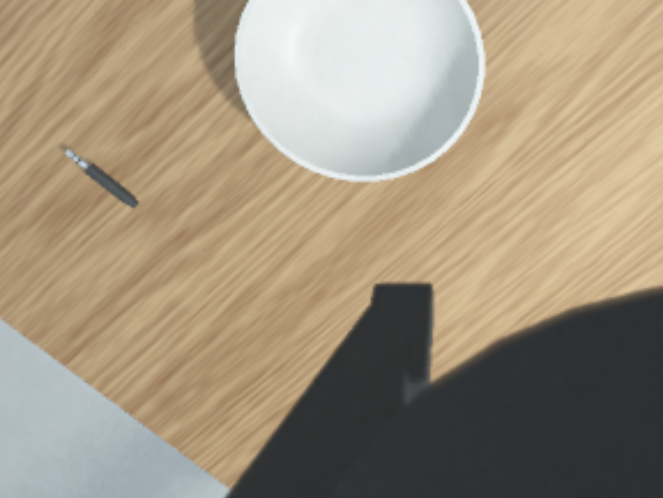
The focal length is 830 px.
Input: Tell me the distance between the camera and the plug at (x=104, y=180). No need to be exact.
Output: 48cm
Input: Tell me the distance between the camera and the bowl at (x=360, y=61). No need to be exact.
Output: 44cm
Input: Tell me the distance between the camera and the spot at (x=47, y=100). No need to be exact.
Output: 47cm
